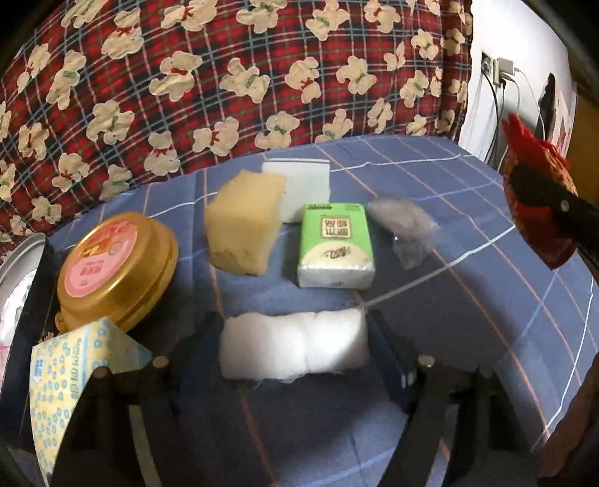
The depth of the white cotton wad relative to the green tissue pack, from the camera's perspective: closer.
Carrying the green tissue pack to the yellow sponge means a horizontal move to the left in the frame.
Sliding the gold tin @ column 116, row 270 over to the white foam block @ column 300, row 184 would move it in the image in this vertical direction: up.
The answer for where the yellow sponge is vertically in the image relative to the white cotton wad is up.
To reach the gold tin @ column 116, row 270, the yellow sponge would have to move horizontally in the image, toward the left.
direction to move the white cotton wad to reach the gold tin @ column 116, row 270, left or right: left
